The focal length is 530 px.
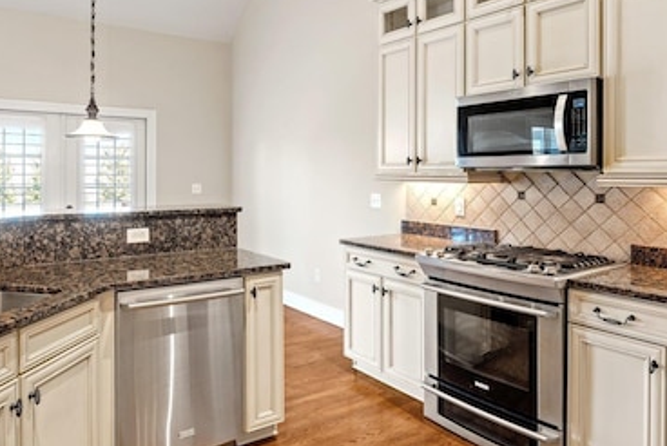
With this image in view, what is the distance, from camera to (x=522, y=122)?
2874 millimetres

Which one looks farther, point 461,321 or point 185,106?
point 185,106

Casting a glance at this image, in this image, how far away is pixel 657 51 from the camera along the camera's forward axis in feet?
7.94

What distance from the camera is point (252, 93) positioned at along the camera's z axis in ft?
20.5

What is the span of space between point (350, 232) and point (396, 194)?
67cm

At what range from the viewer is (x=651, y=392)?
2.37 metres

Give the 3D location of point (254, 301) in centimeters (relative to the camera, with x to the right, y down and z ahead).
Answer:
(-42, 40, 274)

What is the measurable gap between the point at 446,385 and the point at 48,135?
15.2ft

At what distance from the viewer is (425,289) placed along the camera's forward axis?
3193 millimetres

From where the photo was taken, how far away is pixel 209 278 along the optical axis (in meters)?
2.53

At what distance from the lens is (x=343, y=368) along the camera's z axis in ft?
13.1

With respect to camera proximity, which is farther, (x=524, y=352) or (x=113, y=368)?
(x=524, y=352)

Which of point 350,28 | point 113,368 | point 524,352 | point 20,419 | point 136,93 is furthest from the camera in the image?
point 136,93

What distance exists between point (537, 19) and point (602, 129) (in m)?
0.68

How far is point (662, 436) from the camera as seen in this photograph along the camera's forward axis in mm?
2362

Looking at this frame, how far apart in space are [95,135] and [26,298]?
1131 mm

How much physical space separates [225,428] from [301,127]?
3.32 metres

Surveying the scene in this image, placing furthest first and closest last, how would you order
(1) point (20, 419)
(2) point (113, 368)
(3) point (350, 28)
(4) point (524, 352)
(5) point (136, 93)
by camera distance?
(5) point (136, 93)
(3) point (350, 28)
(4) point (524, 352)
(2) point (113, 368)
(1) point (20, 419)

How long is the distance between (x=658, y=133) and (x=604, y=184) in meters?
0.33

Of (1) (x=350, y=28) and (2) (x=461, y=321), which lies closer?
(2) (x=461, y=321)

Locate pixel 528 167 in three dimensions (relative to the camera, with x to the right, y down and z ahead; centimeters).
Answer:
(101, -30, 288)

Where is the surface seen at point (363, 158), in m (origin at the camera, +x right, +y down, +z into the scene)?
(0.24, -0.57, 4.60)

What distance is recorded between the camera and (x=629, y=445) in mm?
2469
